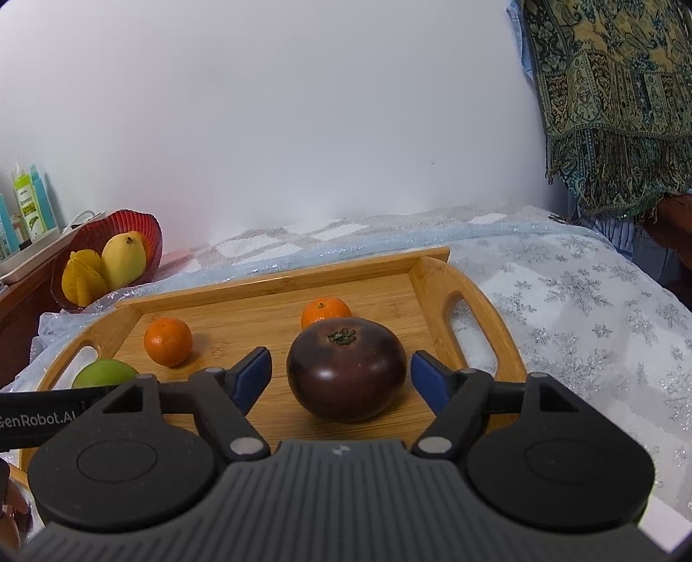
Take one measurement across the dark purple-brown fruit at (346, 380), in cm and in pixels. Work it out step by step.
Real size ~ 5.7 cm
Edge pixels: (346, 317), (346, 422)
Apparent size = 422 - 317 = 105 px
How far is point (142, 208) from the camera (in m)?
0.594
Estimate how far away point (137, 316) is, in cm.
31.4
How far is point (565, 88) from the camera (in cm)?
39.1
